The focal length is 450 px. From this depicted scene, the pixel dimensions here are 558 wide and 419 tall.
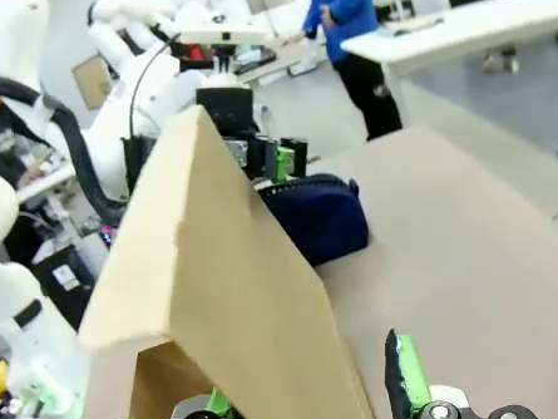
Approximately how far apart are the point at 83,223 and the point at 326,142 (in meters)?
1.723

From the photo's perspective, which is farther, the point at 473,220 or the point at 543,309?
the point at 473,220

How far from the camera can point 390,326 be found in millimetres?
432

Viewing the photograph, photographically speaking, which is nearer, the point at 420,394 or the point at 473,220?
the point at 420,394

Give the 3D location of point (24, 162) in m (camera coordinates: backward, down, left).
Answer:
(-2.448, -0.290, 1.526)

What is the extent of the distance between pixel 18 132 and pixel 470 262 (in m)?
2.670

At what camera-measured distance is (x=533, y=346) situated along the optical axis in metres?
0.340

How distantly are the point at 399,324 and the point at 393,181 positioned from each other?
0.980ft

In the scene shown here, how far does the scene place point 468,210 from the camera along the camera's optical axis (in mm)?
545

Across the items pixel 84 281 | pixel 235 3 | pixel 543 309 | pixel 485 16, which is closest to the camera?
pixel 543 309

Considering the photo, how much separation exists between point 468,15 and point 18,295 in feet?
5.999

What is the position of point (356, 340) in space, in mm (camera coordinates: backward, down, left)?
(-432, 128, -75)

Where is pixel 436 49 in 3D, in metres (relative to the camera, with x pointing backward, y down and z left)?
(-1.401, -0.538, -0.517)

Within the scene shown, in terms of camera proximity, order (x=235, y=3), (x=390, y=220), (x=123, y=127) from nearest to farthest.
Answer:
(x=123, y=127) < (x=390, y=220) < (x=235, y=3)

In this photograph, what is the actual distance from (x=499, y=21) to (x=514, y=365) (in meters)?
1.507

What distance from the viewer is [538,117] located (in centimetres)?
249.4

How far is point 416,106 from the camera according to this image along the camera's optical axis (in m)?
3.320

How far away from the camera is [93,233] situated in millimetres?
2181

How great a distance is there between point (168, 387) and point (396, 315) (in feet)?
0.777

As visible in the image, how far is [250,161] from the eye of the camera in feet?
1.243

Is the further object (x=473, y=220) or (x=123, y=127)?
(x=473, y=220)

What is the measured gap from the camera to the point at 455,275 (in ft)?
1.503

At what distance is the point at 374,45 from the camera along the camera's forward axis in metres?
1.621
